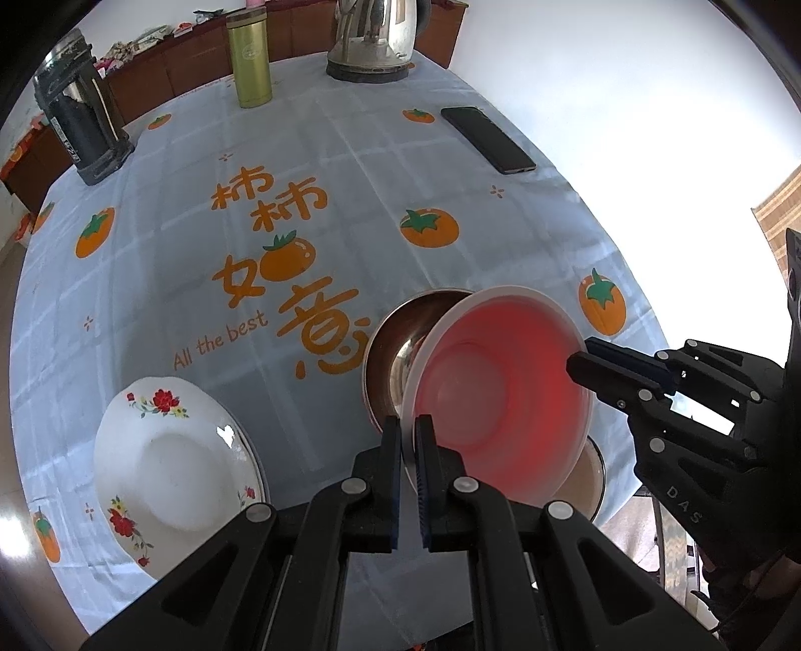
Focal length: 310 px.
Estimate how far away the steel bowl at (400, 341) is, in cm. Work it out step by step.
Actual size ≈ 9.4 cm
Opposite edges: (366, 406), (437, 290)
Size in the image = √((437 - 366)² + (406 - 290)²) = 136 px
Distance from the camera = focal length × actual size / size in the image = 310 × 9.4 / 136 = 21.4 cm
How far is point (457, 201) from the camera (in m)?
0.32
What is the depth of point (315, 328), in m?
0.26
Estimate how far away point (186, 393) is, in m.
0.19
